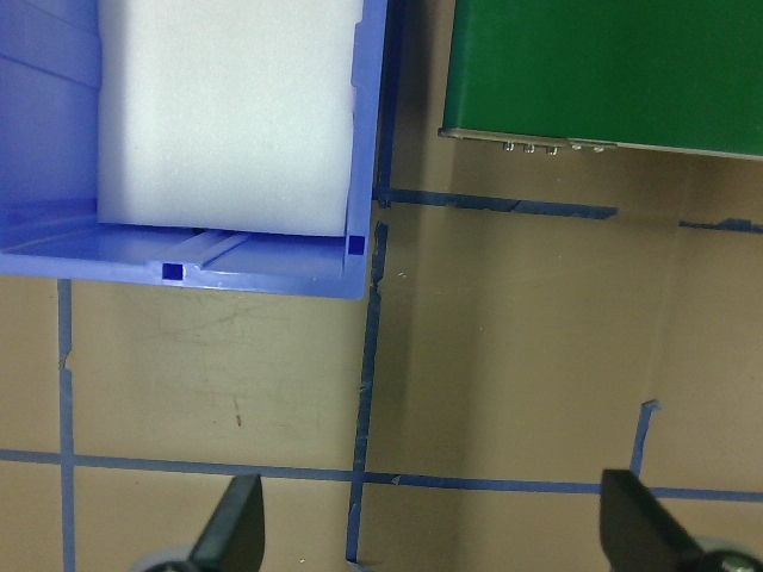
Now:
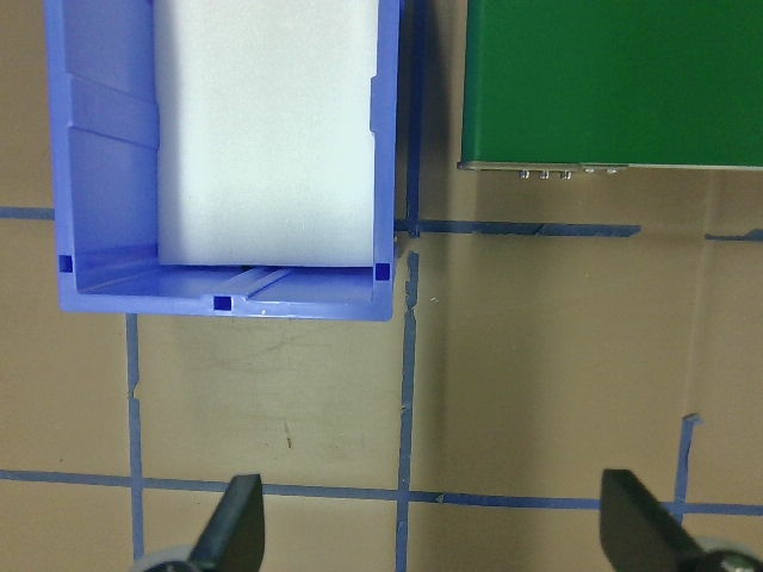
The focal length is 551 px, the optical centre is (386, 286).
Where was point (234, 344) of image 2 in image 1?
[181, 314]
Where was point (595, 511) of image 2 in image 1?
[548, 495]
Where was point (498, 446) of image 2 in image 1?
[459, 428]
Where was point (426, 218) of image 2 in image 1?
[397, 187]
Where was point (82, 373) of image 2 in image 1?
[6, 339]
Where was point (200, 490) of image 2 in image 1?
[140, 469]
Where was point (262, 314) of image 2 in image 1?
[218, 285]
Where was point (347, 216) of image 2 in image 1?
[314, 180]
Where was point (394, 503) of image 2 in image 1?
[347, 484]
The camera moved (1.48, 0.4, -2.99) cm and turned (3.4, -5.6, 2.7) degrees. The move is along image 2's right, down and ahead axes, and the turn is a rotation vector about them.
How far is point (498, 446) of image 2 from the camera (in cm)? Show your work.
In image 1: (459, 428)
Lens distortion: small
Corrected for the turn = (459, 428) rotated by (-3.4, 5.6, -2.7) degrees = (524, 461)
Parallax in x = 524 - 498 = 26 px
Pixels from centre = 524 - 386 = 138 px
Depth = (focal length * move right - pixels from centre * move ahead) / parallax = (551 * 1.48 - 138 * (-2.99)) / 26 = (815.48 - (-412.62)) / 26 = 1228.1 / 26 = 47.2 cm
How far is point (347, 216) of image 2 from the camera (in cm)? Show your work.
In image 1: (314, 180)
Lens distortion: small
Corrected for the turn = (314, 180) rotated by (-3.4, 5.6, -2.7) degrees = (365, 216)
Parallax in x = 365 - 347 = 18 px
Pixels from centre = 365 - 386 = -21 px
Depth = (focal length * move right - pixels from centre * move ahead) / parallax = (551 * 1.48 - (-21) * (-2.99)) / 18 = (815.48 - 62.79) / 18 = 752.69 / 18 = 41.8 cm
